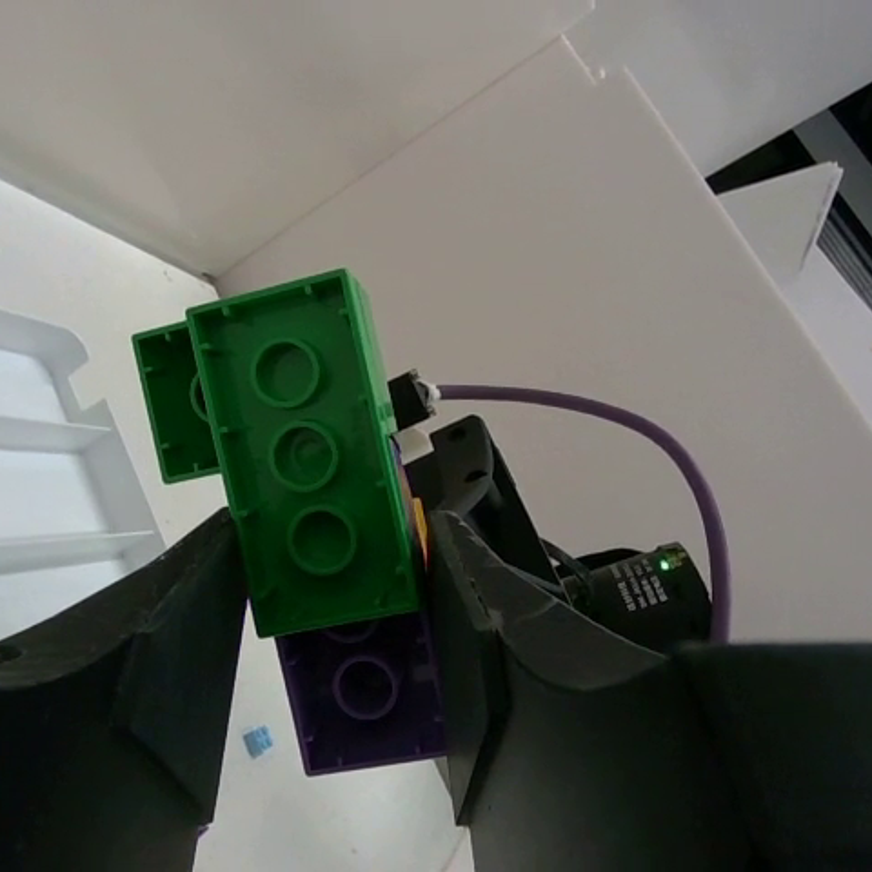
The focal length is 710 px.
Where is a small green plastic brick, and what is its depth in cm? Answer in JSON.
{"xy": [289, 355], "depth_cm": 13.6}
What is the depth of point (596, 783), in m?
0.056
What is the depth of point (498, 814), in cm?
8.4
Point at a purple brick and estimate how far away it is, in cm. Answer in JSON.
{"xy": [362, 680], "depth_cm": 14.5}
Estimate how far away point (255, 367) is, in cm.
13.3
